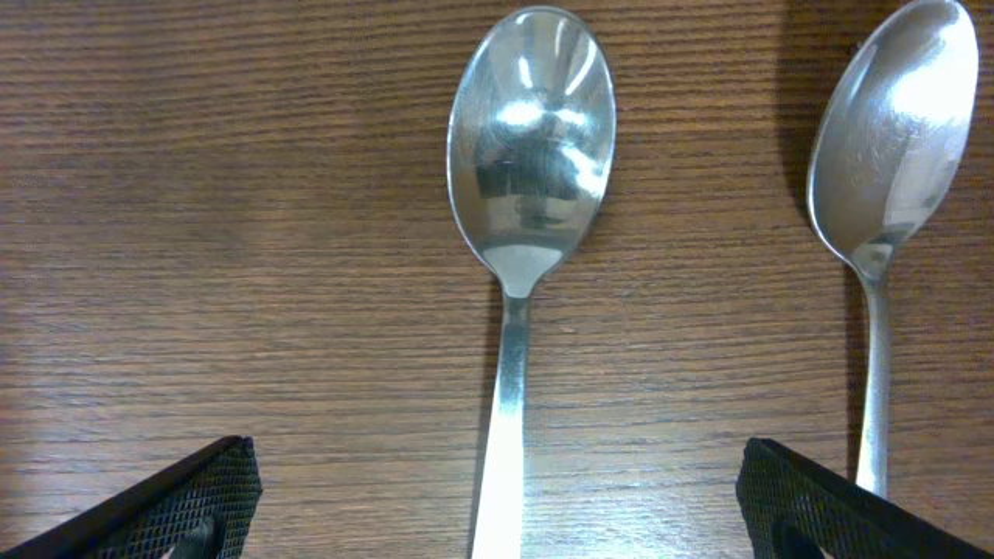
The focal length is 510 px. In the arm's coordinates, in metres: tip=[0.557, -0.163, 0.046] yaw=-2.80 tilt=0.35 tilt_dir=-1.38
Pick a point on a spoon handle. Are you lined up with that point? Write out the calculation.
Spoon handle: at (502, 486)
Going straight down, the gripper lands at: (483, 385)
Gap right in the picture ≈ 0.006 m
Gap up in the picture ≈ -0.031 m
Picture right, in the arm's axes = (cos(yaw), sin(yaw)) = (cos(-2.80), sin(-2.80)) = (-0.942, -0.335)
Picture up, in the arm's axes = (-sin(yaw), cos(yaw)) = (0.335, -0.942)
Move = gap right × picture right + gap up × picture up = 0.006 × (-0.942, -0.335) + (-0.031) × (0.335, -0.942) = (-0.016, 0.027) m
Goal = tip + move = (0.557, -0.163) + (-0.016, 0.027) = (0.541, -0.136) m
Distance to move = √((-0.016)² + 0.027²) = 0.031 m
Lined up (within 0.02 m)? 0.031 ≥ 0.02, so no
